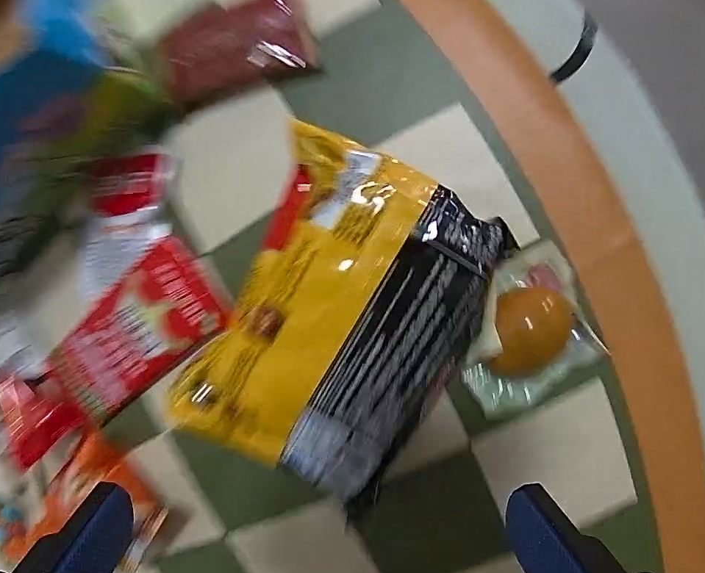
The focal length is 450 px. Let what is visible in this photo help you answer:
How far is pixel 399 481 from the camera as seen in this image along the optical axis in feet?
0.696

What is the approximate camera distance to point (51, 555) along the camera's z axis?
0.224 feet

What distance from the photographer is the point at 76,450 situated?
0.246 metres

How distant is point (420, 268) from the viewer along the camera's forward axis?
191 millimetres

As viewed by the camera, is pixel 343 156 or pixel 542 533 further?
pixel 343 156

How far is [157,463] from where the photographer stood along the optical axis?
0.243 m

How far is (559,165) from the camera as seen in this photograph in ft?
0.648

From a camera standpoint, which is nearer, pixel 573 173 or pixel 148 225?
pixel 573 173

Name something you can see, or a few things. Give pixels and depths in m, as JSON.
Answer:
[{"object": "yellow bag", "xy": [322, 314], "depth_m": 0.197}, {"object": "round orange snack", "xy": [531, 322], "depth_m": 0.193}]

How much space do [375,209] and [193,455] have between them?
0.558 ft

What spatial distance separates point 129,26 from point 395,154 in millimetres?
213

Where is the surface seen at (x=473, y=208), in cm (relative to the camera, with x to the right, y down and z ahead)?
(5.6, -3.8, 20.5)

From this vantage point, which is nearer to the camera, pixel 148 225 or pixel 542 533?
pixel 542 533

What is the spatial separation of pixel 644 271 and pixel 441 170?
4.38 inches

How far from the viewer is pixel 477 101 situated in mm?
205

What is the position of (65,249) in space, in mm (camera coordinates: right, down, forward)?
(-184, -31, 251)

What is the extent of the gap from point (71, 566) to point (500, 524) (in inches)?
7.92

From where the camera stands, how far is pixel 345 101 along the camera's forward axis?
21.8 cm
